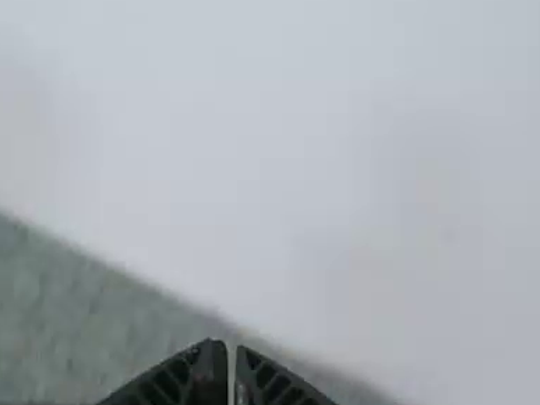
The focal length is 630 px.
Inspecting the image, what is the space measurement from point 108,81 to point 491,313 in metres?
0.236

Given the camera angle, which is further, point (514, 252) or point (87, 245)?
point (87, 245)

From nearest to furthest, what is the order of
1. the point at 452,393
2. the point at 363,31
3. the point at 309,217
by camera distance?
the point at 363,31
the point at 309,217
the point at 452,393

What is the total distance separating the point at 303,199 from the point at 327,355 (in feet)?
0.359

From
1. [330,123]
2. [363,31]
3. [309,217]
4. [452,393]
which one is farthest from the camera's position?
[452,393]

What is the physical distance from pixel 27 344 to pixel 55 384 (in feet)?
0.085

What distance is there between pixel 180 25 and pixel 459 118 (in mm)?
129

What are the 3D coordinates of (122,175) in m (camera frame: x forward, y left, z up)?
(0.338, 0.079, 0.014)

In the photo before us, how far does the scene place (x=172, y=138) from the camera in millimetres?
320

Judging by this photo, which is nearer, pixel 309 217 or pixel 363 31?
pixel 363 31

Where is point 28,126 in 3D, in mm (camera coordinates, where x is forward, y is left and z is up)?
(331, 125, 39)

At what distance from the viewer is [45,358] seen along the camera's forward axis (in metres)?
0.314

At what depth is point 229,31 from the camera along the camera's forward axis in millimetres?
279

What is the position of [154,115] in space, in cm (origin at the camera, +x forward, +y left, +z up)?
(31.5, 5.7, 4.3)

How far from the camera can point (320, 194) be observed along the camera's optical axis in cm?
32.5

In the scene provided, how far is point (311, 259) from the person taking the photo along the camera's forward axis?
351mm

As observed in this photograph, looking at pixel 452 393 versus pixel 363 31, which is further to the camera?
pixel 452 393

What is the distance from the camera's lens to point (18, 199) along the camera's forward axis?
14.10 inches

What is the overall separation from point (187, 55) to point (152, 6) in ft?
0.082

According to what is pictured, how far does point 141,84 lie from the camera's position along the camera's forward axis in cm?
30.5

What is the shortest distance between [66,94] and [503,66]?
20.2 cm

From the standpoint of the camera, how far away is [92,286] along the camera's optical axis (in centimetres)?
35.2

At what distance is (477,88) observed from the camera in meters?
0.269
